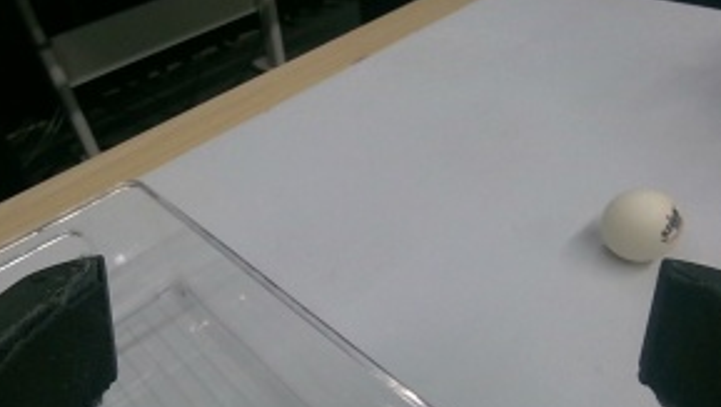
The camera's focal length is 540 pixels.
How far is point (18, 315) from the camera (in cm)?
6.7
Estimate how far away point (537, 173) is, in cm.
37.7
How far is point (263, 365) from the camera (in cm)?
28.5
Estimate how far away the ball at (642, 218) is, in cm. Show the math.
Real span ≈ 4.0 cm
Endpoints: (642, 188), (642, 263)
Span in pixels = 263 − 188 = 75 px
Depth = focal length × real span / span in pixels = 540 × 4.0 / 75 = 28.8 cm
